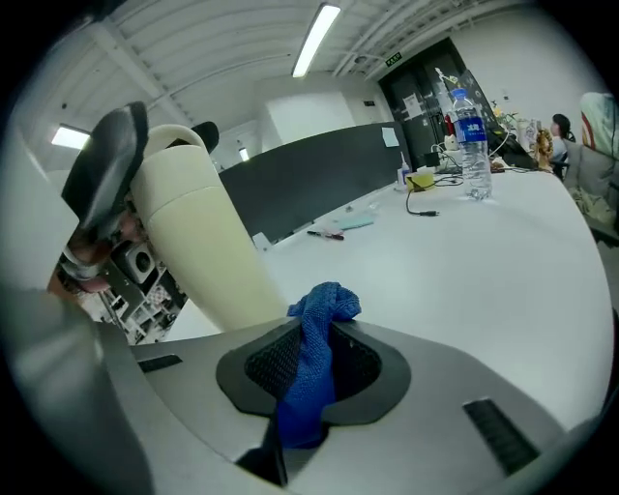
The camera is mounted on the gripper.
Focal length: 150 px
1. Give the pixel coordinates of the dark partition. Return JSON.
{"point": [300, 178]}
2. How far off is point (433,209) from whoever took this picture, in inches? Return JSON.
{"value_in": 9.6}
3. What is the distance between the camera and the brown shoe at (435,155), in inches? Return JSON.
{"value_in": null}
4. Which of point (369,242) or point (276,175) is the shorter distance from the camera? Return JSON.
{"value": "point (369,242)"}
